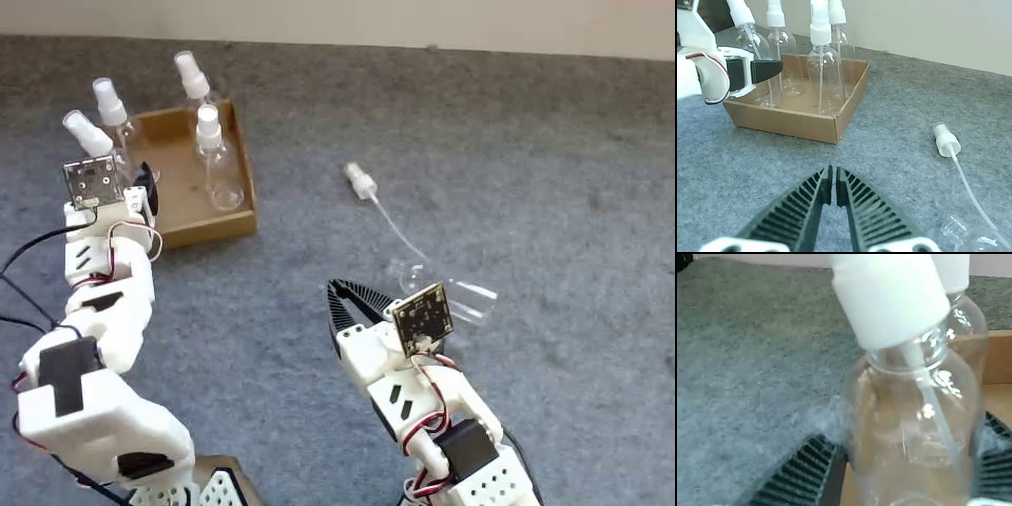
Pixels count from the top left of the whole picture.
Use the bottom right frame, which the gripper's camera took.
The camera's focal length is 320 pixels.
Checking: how far is the tilted bottle seen at (907, 393) from my camera right now? Approximately 8.5 cm.
What's the depth to point (967, 467)? Point (967, 467) sits about 9.6 cm away.
Compute the depth difference, point (896, 415) minus point (855, 275). Point (896, 415) is farther by 2.2 cm.
how far is the tilted bottle seen at (907, 393) from point (855, 275) in real life About 3.5 cm.
What distance is point (885, 315) from the camera at? Roughly 6.7 cm.
Estimate the camera's range to point (779, 501). Maybe 8.7 cm.
What's the depth to point (881, 376)? I'd say 8.6 cm.
